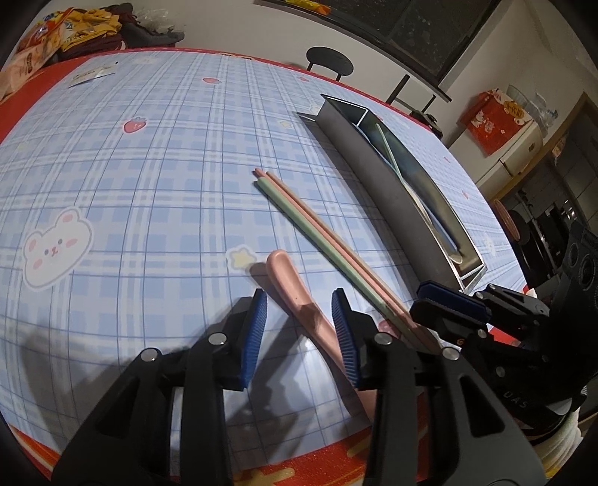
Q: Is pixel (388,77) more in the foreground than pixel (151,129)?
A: no
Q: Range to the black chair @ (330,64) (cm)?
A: Somewhere near 88.3 cm.
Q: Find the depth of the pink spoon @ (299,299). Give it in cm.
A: Somewhere near 13.3 cm.
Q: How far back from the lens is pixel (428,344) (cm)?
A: I'd estimate 15.1 cm.
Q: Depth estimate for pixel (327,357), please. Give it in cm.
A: The depth is 12.7 cm.
